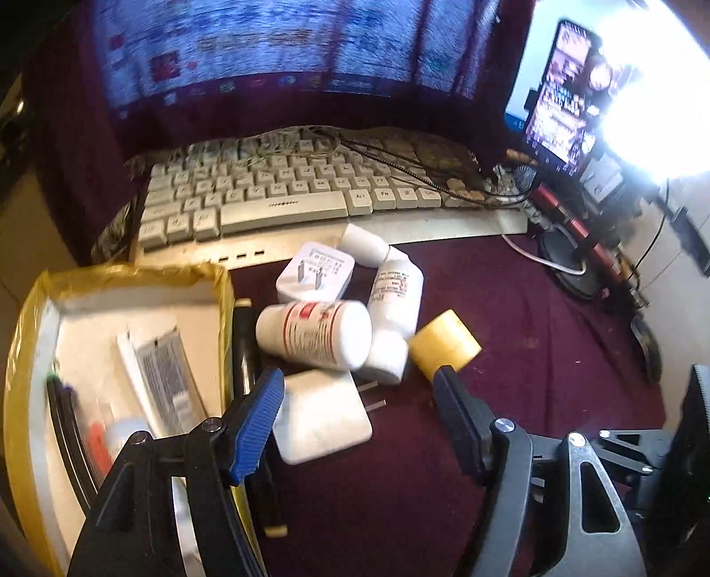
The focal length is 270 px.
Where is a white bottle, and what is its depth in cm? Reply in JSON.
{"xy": [329, 335], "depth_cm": 12.4}
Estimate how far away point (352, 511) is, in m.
0.121
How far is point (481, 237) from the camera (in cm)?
26.5
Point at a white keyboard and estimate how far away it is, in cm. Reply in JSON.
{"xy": [213, 199], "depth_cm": 19.2}
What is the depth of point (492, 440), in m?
0.066
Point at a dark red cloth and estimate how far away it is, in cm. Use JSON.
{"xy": [390, 505], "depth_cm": 12.5}
